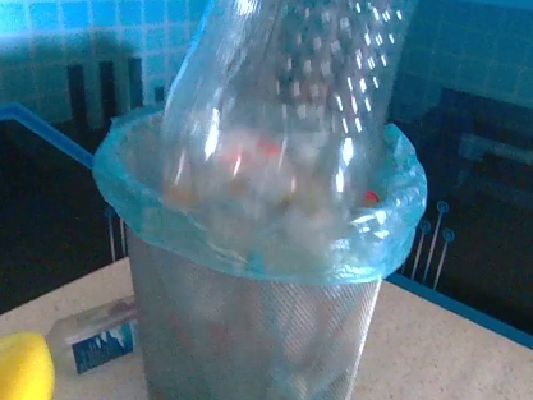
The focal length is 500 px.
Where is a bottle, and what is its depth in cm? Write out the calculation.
Location: (86, 340)
Edges: (87, 311), (104, 362)
Span in pixels = sqrt((104 - 87)^2 + (362 - 311)^2) = 54 px
True span: about 5.9 cm
Distance = focal length * true span / span in pixels = 500 * 5.9 / 54 = 54.6 cm
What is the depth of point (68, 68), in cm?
58.9
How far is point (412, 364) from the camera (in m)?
0.600
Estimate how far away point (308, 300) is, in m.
0.368
